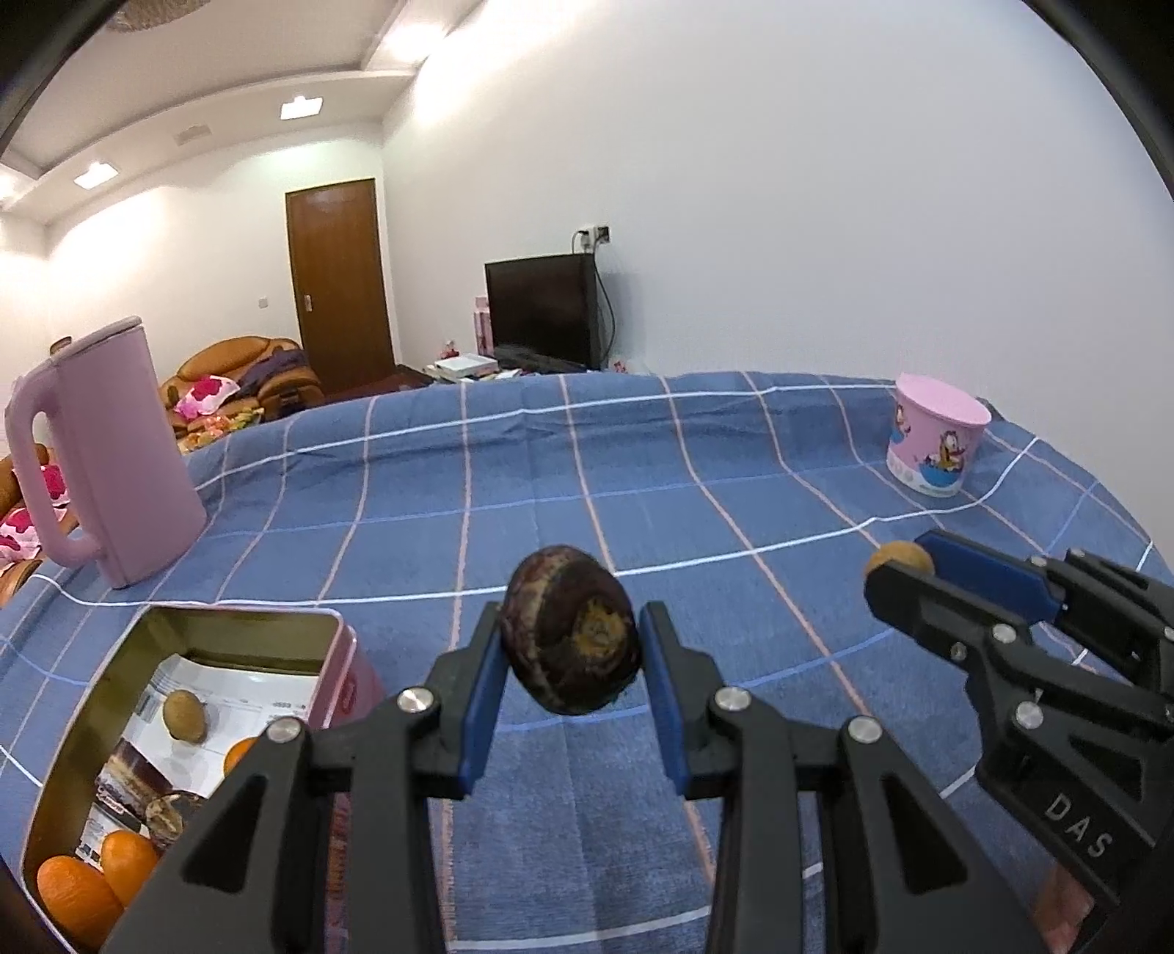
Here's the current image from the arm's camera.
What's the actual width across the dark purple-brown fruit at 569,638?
3 cm

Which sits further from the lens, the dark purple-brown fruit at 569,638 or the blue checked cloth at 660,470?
the blue checked cloth

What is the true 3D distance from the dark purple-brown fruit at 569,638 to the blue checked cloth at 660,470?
27 cm

